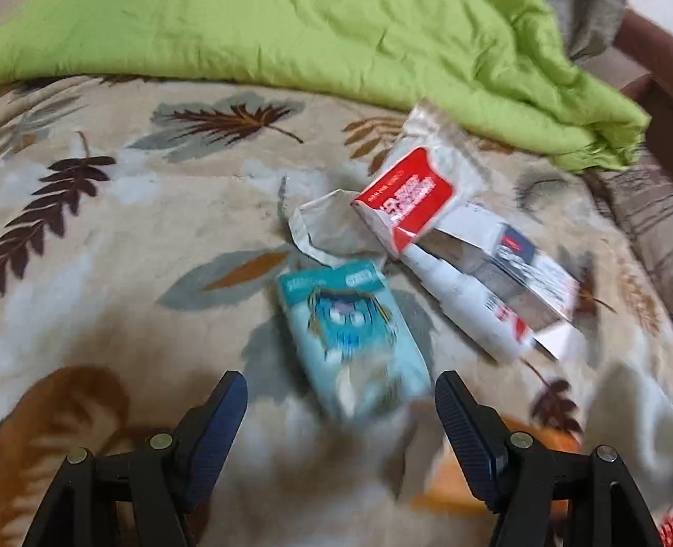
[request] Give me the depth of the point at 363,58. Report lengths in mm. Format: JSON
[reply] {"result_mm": 318}
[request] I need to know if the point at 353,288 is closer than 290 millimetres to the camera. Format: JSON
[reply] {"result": true}
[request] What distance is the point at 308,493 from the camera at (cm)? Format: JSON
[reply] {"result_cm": 11.1}
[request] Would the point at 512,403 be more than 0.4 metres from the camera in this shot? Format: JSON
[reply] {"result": false}
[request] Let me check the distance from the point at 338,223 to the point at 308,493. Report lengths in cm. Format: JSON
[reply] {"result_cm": 13.7}
